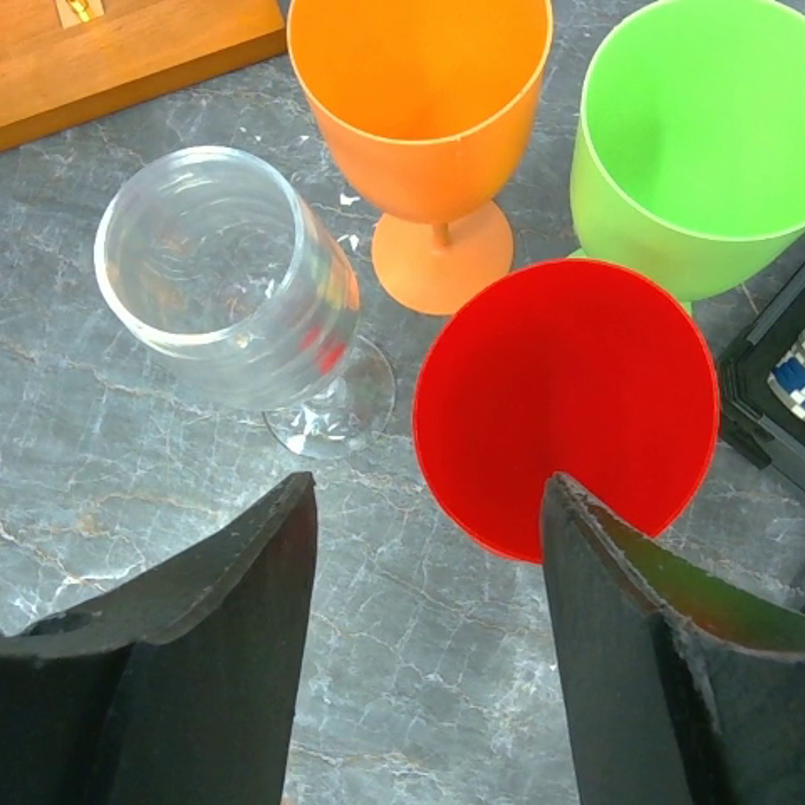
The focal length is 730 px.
Operator: Reading the scene left to right like a line of text, which comes first, the orange cup located at (416,71) or the green cup located at (723,113)?
Robot: the orange cup
Operator: Pulling the green cup located at (723,113) toward the side edge of the photo it's closest to: right or left?
Robot: right
